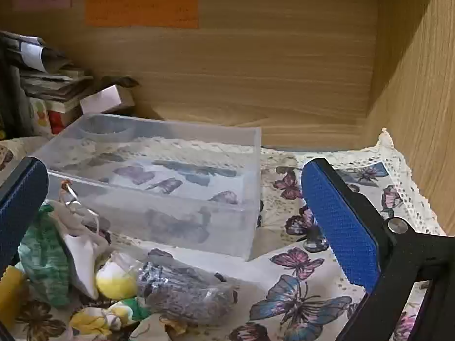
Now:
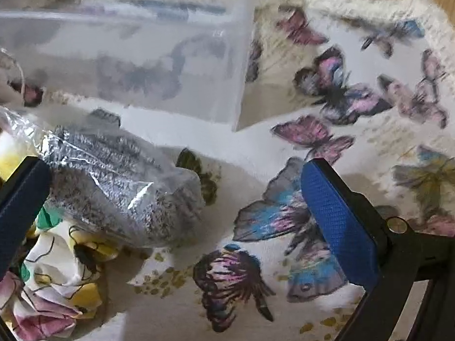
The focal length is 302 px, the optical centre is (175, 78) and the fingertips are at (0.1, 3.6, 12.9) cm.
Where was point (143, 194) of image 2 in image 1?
[208, 295]
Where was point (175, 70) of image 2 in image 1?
[204, 223]
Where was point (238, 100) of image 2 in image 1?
[249, 243]
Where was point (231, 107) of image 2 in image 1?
[244, 246]
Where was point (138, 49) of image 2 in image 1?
[176, 207]
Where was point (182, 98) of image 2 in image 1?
[210, 241]
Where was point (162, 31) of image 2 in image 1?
[192, 194]
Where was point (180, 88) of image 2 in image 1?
[208, 235]
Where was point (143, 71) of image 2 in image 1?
[181, 223]
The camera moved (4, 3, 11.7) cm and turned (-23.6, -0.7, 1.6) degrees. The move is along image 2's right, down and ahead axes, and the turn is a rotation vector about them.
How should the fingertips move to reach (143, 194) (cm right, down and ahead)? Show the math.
Same point in image 1: (208, 295)
Lens distortion: too large to triangulate
Depth by eye ≈ 10.6 cm
Right of the camera ≈ -1.2 cm
Down from the camera ≈ 4.3 cm
From the fingertips = (right, down, depth) - fingertips = (-1.2, 4.3, 10.6) - (0.1, 3.6, 12.9) = (-1.3, 0.7, -2.3) cm
Between the fingers? yes
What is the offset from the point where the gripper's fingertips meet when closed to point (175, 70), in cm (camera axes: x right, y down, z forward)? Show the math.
Same point in image 1: (204, 223)
Lens distortion: too large to triangulate
Depth by eye ≈ 17.7 cm
Right of the camera = (x - centre x) · depth / focal length = (175 - 175) · 17.7 / 302 = 0.0 cm
Down from the camera = (y - centre y) · depth / focal length = (70 - 78) · 17.7 / 302 = -0.5 cm
From the fingertips = (right, down, depth) - fingertips = (0.0, -0.5, 17.7) - (0.1, 3.6, 12.9) = (-0.1, -4.1, 4.8) cm
Between the fingers? no
